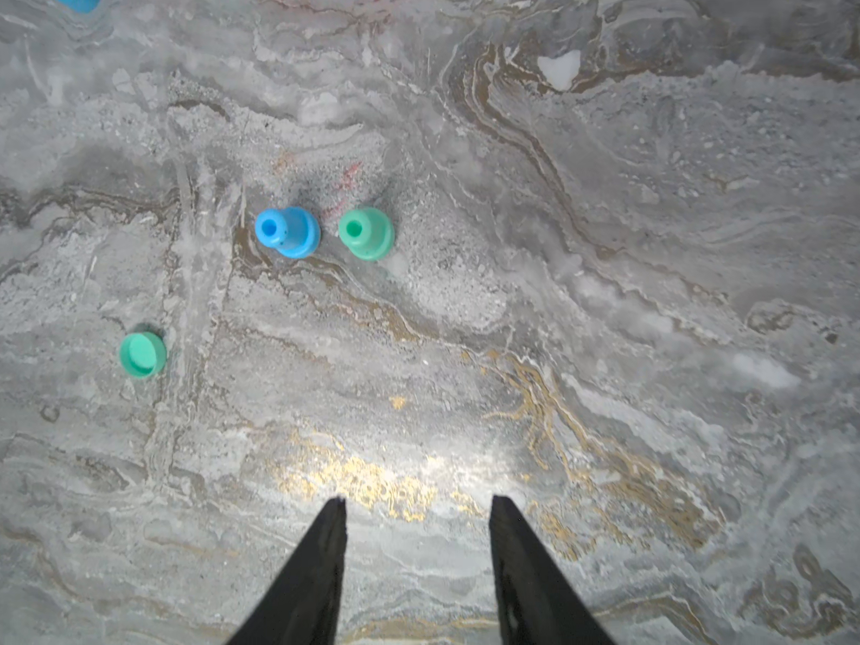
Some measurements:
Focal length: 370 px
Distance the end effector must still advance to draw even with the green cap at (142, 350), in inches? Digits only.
5.1
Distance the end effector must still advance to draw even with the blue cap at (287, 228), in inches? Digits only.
4.5
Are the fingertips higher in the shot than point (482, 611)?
yes
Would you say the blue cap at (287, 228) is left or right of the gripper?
left
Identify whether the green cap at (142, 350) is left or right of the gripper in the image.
left
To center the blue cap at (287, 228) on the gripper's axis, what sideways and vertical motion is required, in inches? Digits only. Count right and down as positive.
-2.6, -1.7
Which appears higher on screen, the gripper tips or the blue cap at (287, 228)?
the blue cap at (287, 228)
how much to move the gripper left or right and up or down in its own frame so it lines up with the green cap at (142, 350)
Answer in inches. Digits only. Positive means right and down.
-6.9, 1.3
